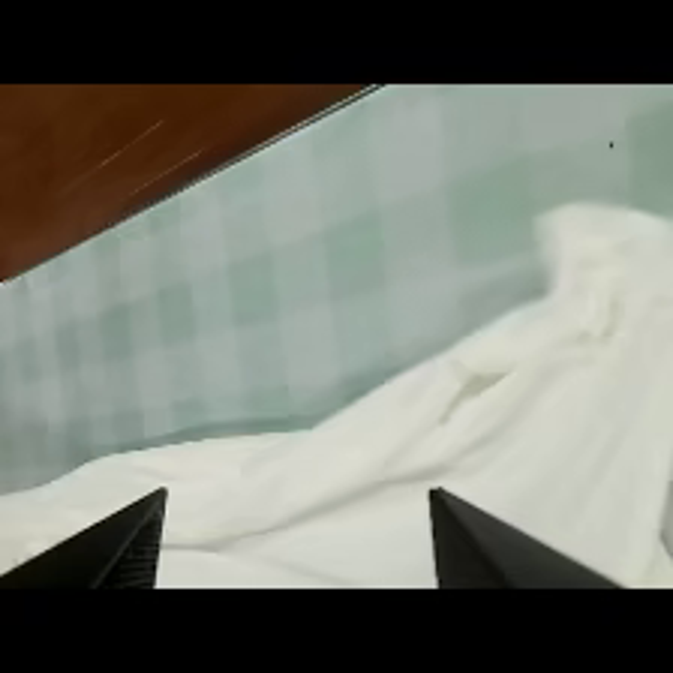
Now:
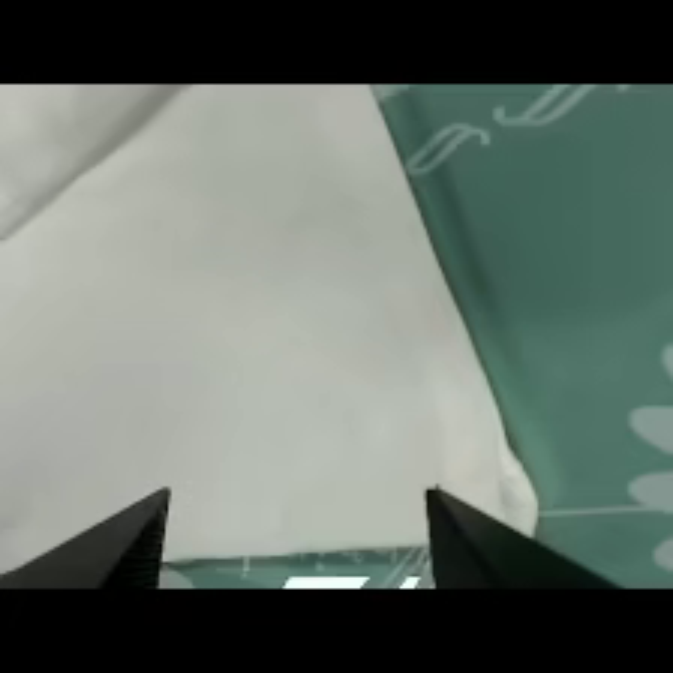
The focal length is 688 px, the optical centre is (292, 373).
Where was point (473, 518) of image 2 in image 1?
on the gripper
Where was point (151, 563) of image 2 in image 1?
on the gripper
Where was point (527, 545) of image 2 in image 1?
on the gripper
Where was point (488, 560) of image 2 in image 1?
on the gripper
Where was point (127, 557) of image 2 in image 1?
on the gripper
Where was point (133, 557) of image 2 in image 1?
on the gripper
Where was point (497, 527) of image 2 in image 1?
on the gripper
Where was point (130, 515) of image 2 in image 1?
on the gripper
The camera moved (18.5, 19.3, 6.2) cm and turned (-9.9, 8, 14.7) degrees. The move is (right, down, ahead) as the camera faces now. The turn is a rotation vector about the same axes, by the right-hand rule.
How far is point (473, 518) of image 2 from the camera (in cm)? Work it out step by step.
Same point in image 1: it moves with the camera, so can't triangulate
Depth by eye ≈ 17.0 cm
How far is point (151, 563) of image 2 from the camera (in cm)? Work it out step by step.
Same point in image 1: it moves with the camera, so can't triangulate
Depth by eye ≈ 17.7 cm
